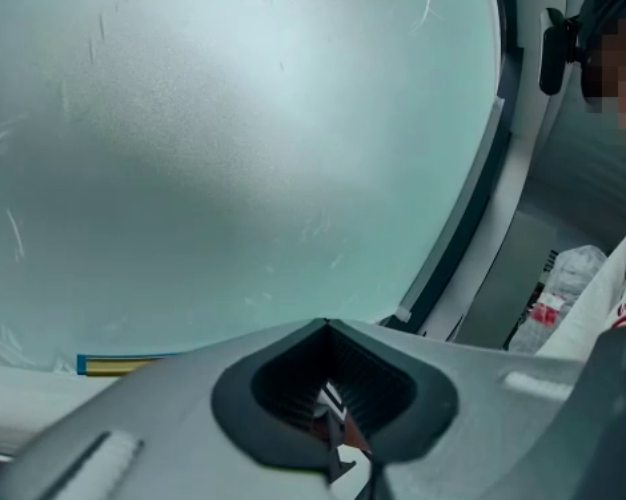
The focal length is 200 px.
pixel (239, 302) z-depth - 21 cm
pixel (441, 303) depth value - 155 cm
pixel (393, 297) camera range - 74 cm
pixel (257, 103)-pixel (452, 303) closer to camera - pixel (257, 103)
depth to pixel (276, 97) - 12 cm
